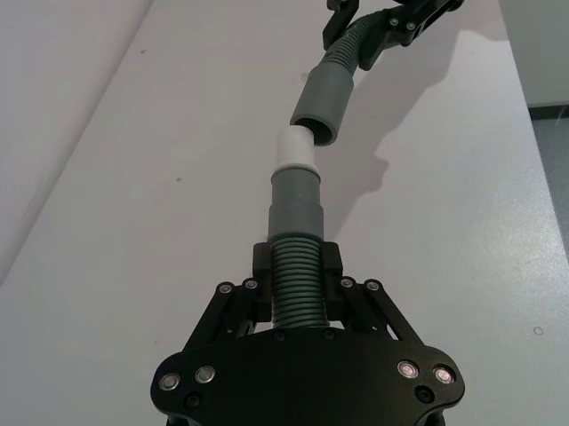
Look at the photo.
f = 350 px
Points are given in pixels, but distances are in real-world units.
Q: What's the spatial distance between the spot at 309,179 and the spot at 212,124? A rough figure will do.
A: 9 inches
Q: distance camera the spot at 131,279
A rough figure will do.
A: 11 inches
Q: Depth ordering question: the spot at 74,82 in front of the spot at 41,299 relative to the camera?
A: no
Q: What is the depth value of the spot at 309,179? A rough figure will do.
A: 7 inches
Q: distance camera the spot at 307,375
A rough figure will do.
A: 4 inches
